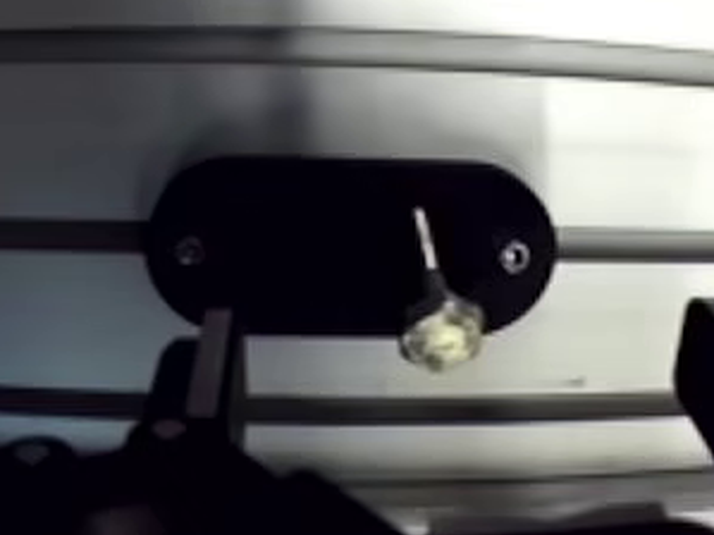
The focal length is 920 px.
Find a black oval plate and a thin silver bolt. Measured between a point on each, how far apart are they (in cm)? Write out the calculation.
Black oval plate: pixel (302, 247), depth ≈ 22.5 cm
Thin silver bolt: pixel (438, 299), depth ≈ 19.4 cm
Offset across the image ≈ 3.1 cm
Depth offset = 22.5 - 19.4 = 3.1 cm
Distance = sqrt(offset across the image^2 + depth offset^2) = sqrt(3.1^2 + 3.1^2) = 4.4 cm
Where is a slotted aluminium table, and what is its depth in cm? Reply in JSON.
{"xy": [15, 103], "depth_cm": 22.4}
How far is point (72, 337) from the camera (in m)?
0.243
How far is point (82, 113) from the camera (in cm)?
22.6
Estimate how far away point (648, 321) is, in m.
0.247
